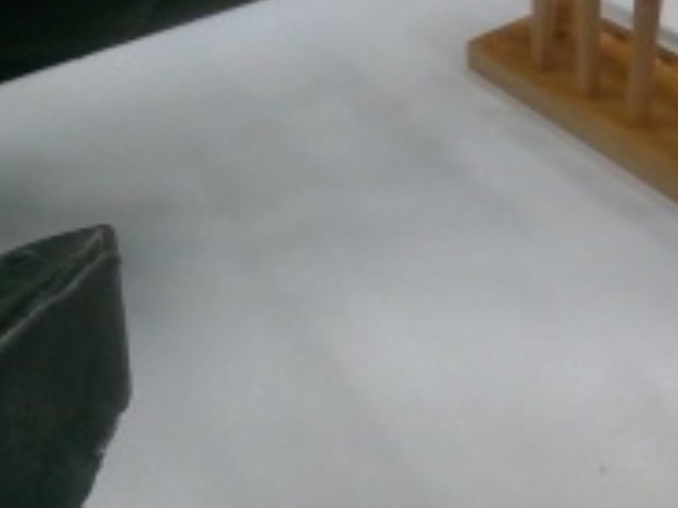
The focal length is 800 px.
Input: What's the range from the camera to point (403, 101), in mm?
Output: 387 millimetres
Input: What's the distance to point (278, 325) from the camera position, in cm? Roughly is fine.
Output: 29 centimetres
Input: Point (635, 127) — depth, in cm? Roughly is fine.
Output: 32 centimetres
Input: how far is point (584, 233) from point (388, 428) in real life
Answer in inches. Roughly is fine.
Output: 4 inches
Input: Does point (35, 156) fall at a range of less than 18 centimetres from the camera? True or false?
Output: false
